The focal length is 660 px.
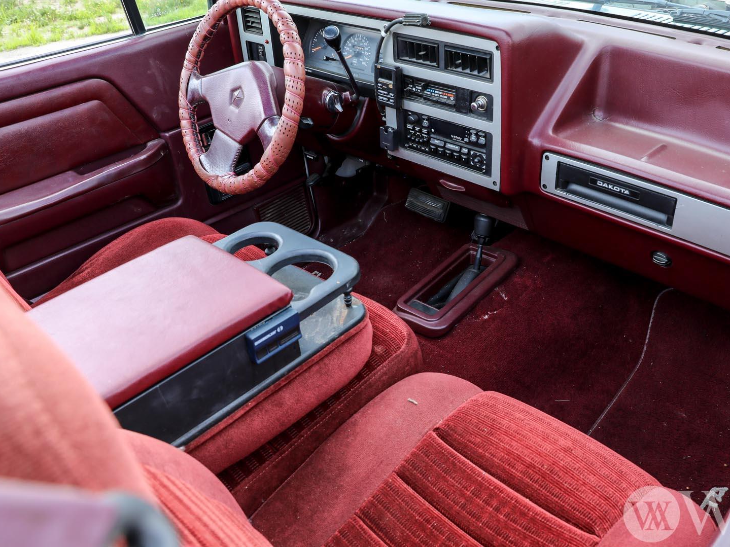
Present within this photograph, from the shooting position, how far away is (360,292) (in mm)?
2512

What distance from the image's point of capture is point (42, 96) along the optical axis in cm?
203

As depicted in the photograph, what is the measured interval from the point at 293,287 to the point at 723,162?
3.56 ft

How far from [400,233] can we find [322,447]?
5.07 feet

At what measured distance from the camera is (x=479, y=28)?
1670 mm

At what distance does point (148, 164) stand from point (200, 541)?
5.89 ft

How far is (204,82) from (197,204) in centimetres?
55

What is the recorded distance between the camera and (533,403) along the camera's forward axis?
1.96m

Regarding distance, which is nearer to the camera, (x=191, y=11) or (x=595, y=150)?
(x=595, y=150)

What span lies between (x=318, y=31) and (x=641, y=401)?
1.58 m

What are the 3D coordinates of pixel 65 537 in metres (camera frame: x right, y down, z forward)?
(-0.11, 0.10, 0.25)

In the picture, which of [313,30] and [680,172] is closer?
[680,172]

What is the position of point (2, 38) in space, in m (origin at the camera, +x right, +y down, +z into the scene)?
(-1.10, -0.71, 2.07)

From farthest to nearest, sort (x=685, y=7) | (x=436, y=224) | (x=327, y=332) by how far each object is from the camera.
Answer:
(x=436, y=224)
(x=685, y=7)
(x=327, y=332)

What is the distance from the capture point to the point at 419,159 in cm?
211

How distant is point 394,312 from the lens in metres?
2.33

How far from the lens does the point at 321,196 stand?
2.76m

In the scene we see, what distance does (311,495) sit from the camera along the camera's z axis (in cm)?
117

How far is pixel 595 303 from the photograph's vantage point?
2.19 metres

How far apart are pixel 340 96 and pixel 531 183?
680 mm

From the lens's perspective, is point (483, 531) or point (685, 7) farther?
point (685, 7)

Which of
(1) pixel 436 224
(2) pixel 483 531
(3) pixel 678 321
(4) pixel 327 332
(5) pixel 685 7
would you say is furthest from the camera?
(1) pixel 436 224

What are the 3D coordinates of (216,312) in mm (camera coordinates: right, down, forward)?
(-252, 67, 1144)
